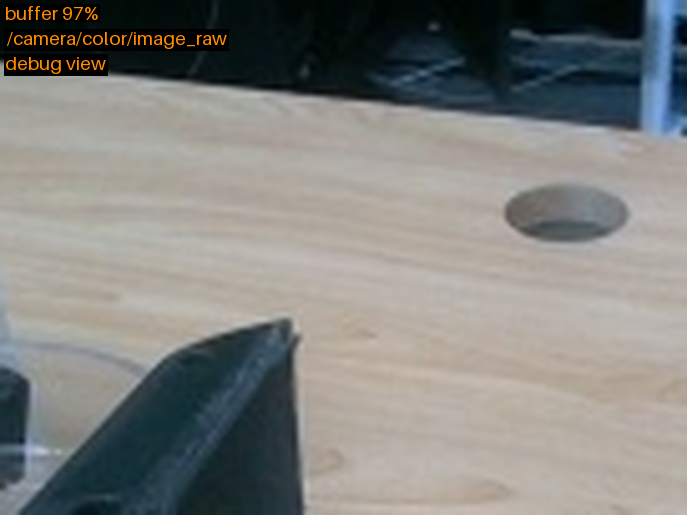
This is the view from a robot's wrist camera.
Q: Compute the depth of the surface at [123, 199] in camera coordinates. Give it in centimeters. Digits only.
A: 48.3
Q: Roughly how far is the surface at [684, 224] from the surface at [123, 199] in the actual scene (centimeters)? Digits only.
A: 23.2
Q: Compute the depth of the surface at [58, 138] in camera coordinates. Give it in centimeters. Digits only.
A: 54.5
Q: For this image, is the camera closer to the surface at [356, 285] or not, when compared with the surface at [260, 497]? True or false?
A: False.
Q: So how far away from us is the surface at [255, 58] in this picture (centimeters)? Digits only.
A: 176.7
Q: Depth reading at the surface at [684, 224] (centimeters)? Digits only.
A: 42.1
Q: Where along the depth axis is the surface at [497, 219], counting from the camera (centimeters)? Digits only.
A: 44.1
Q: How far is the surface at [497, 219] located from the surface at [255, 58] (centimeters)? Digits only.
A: 137.0
